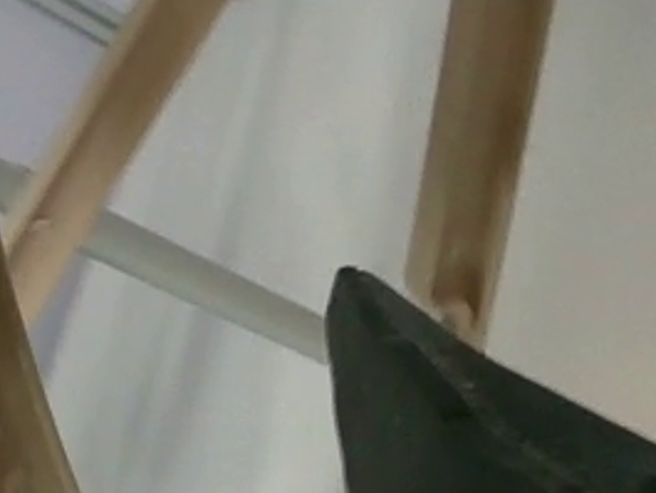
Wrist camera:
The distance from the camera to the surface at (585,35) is 60.1 centimetres.
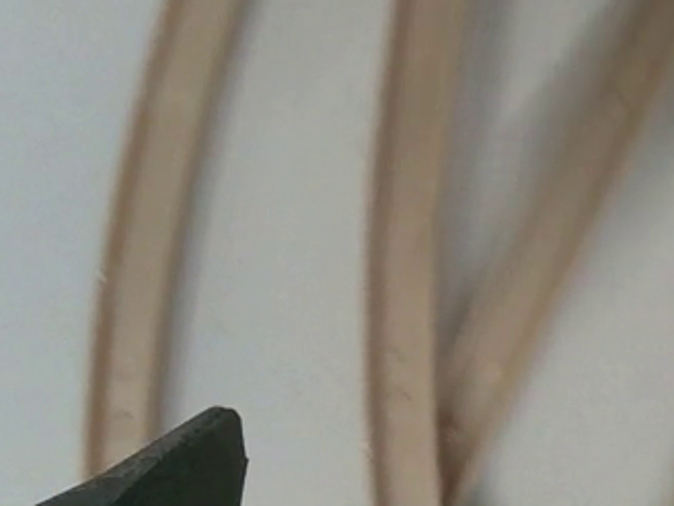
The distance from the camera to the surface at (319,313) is 20.7 centimetres.
